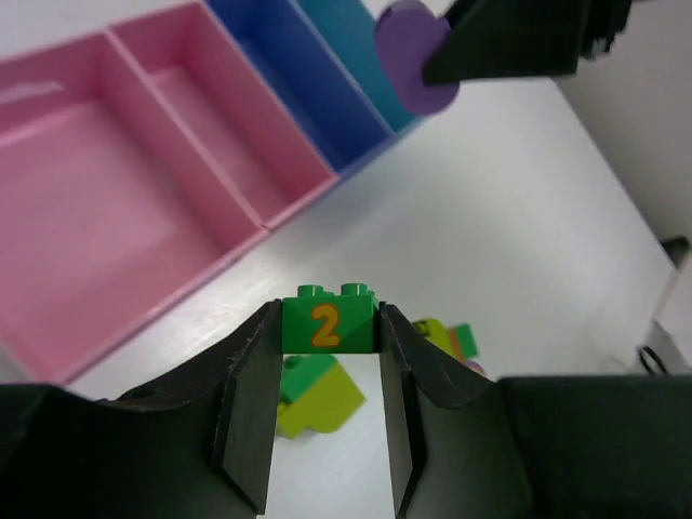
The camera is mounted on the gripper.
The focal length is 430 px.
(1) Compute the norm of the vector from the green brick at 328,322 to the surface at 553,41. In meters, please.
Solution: 0.200 m
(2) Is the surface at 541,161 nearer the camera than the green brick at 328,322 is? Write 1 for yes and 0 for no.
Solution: 0
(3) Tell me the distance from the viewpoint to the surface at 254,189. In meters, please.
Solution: 0.363 m
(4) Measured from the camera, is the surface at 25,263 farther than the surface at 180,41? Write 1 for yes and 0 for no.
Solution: 0
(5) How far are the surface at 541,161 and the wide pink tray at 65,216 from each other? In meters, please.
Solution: 0.554 m
